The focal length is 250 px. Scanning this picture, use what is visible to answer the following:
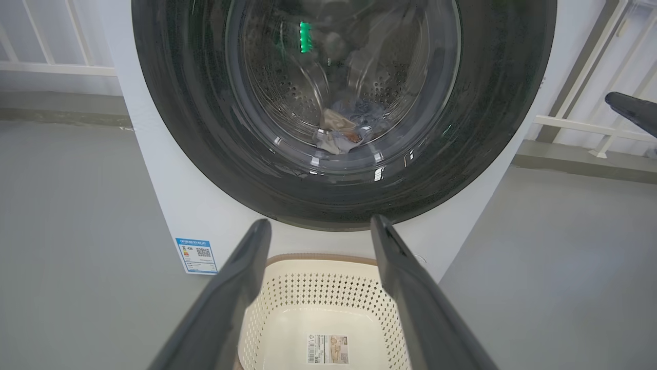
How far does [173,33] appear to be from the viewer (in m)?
0.274

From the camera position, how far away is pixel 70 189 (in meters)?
0.747

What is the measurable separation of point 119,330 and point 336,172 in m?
0.515

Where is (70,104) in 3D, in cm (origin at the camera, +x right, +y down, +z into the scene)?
(-109.9, -31.5, 102.9)

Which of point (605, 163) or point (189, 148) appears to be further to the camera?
point (605, 163)

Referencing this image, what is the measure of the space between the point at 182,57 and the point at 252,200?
8.31 inches

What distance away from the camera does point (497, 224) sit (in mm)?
821

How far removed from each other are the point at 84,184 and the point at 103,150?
221 millimetres

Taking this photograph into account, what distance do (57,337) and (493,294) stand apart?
92.7 cm

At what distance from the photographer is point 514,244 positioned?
75.1 centimetres

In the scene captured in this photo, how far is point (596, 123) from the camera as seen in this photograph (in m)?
1.180

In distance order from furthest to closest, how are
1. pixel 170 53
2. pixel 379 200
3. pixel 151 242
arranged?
pixel 151 242, pixel 379 200, pixel 170 53

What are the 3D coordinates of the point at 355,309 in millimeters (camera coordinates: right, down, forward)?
(65, 283, 535)

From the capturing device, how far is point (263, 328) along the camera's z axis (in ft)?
1.574

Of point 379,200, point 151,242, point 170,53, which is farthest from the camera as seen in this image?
point 151,242

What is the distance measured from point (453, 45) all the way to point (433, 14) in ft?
0.147

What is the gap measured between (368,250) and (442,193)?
0.201 metres

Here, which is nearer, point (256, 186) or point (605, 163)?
point (256, 186)

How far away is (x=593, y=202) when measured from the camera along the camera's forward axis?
99.4 cm

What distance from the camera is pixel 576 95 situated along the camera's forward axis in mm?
1164

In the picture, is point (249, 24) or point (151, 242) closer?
point (249, 24)

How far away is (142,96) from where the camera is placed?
0.334 m

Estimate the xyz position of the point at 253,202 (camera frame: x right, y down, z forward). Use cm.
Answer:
(-11.4, 3.9, 39.4)
